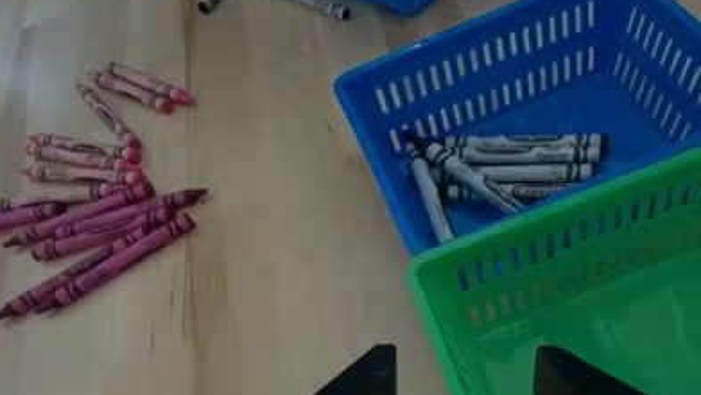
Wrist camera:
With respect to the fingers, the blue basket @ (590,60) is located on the right.
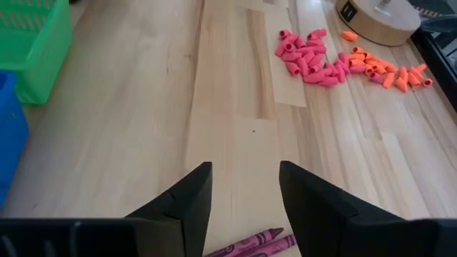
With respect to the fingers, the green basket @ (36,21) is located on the left.
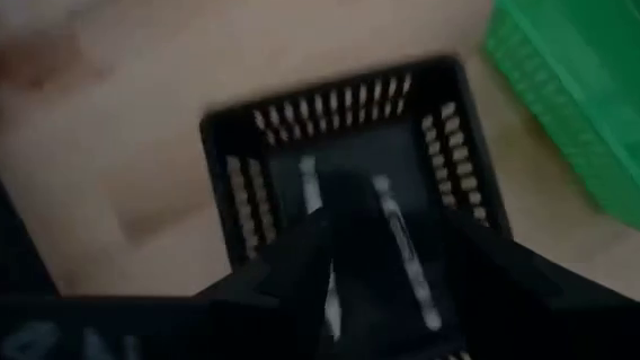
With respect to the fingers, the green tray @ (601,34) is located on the right.
